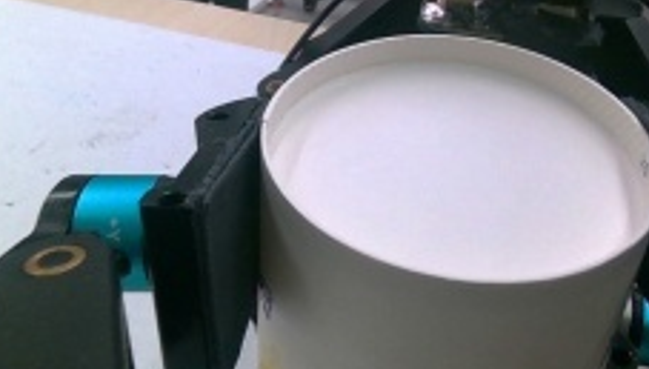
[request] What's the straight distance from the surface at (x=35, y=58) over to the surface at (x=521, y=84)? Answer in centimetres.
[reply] They're about 40.6 cm apart.
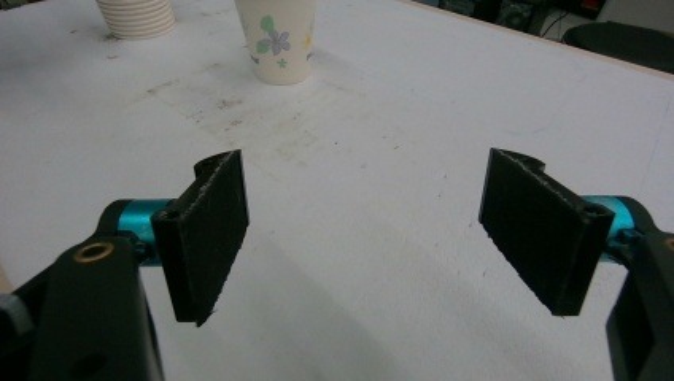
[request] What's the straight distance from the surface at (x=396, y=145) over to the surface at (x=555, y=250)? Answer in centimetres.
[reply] They're about 18.2 cm apart.
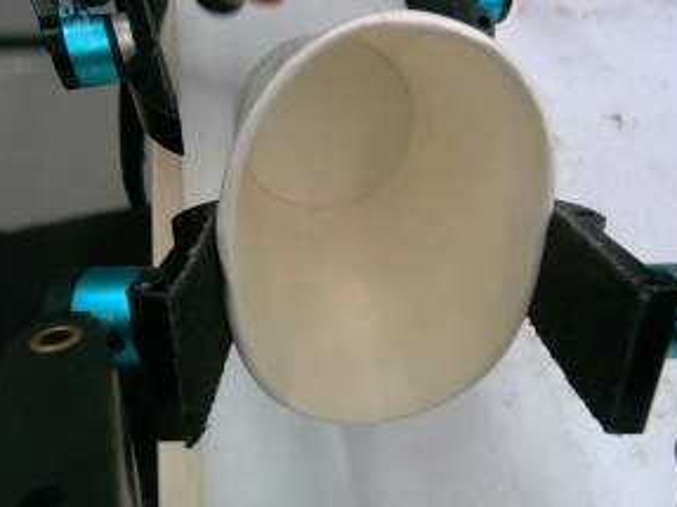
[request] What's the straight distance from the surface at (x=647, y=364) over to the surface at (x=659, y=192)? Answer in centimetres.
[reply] They're about 23.9 cm apart.
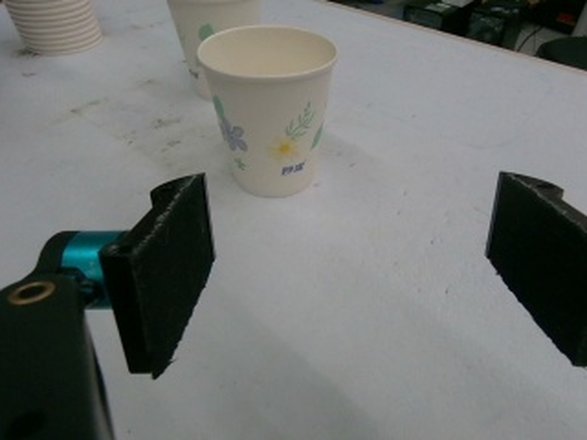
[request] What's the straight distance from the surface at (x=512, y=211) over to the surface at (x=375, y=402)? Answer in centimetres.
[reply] They're about 9.7 cm apart.
